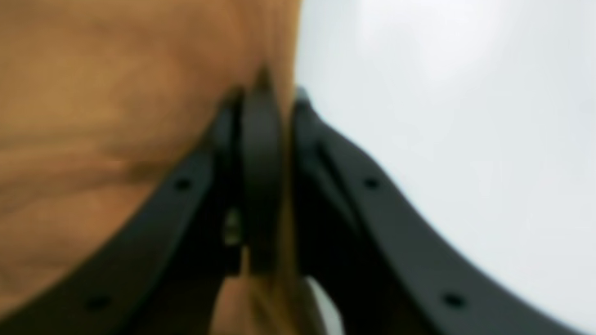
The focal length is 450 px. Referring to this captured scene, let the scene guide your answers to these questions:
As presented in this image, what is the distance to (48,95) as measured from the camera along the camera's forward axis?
158 millimetres

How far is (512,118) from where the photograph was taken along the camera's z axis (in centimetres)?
11.8

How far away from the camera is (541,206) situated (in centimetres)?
11.7

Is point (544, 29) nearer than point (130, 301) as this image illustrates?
No

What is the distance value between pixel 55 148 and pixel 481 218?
5.58 inches

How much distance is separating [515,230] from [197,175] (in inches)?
3.26

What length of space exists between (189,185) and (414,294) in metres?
0.047

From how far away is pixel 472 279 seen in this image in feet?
0.208

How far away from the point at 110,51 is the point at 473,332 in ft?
0.472

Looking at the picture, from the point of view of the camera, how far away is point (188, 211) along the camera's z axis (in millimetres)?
78

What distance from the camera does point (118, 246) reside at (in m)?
0.070

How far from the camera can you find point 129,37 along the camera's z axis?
0.150 metres

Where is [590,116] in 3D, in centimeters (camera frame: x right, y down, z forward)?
(7.2, -1.3, 11.3)

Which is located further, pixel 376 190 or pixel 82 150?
pixel 82 150

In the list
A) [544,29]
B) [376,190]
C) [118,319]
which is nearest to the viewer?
[118,319]

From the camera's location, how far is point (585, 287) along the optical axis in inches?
4.48

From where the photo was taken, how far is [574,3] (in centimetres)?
11.3

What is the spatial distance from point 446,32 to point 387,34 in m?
0.016

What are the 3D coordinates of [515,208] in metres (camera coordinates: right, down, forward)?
(0.056, 0.010, 0.118)

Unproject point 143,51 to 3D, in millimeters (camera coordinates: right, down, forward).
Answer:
(-53, -40, 149)

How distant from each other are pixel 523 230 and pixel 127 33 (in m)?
0.136

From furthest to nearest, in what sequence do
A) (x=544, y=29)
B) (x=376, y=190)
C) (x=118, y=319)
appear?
(x=544, y=29) > (x=376, y=190) > (x=118, y=319)

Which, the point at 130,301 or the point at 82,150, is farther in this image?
the point at 82,150
